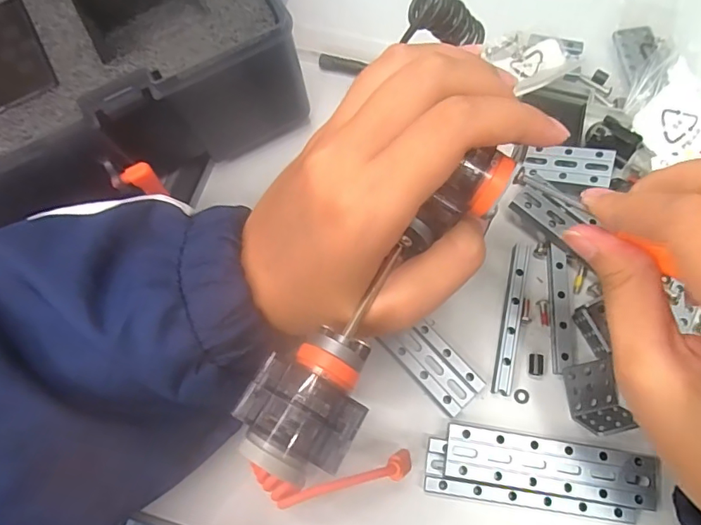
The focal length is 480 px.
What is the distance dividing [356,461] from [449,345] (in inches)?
2.84

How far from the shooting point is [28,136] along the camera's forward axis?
21.2 cm

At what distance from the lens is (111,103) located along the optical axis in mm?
212

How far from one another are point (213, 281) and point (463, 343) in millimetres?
131

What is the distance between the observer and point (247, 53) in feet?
0.72

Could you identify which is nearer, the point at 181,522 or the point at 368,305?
the point at 368,305

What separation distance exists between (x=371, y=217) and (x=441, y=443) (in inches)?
5.15

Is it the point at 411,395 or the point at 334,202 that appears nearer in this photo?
the point at 334,202

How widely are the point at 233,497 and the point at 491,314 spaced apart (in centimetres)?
15.5

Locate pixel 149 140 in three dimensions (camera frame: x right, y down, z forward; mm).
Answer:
(-98, -60, 245)

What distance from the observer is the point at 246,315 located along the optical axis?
0.628ft

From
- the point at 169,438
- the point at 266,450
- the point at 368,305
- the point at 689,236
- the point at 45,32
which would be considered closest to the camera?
the point at 689,236

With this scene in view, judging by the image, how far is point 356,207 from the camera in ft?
0.50

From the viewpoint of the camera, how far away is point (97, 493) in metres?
0.20

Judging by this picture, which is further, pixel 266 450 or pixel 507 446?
pixel 507 446

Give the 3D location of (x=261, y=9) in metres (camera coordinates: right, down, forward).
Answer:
(-0.040, -0.117, 0.226)

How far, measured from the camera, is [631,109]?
0.26 m

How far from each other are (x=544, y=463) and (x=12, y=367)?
0.22 m

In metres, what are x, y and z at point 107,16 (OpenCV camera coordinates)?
(-0.127, -0.129, 0.262)

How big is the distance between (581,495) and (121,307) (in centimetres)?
21.4

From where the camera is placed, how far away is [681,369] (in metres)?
0.14

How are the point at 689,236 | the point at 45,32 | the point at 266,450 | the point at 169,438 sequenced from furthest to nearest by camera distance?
the point at 45,32 → the point at 169,438 → the point at 266,450 → the point at 689,236

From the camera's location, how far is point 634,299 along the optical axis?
0.520 ft
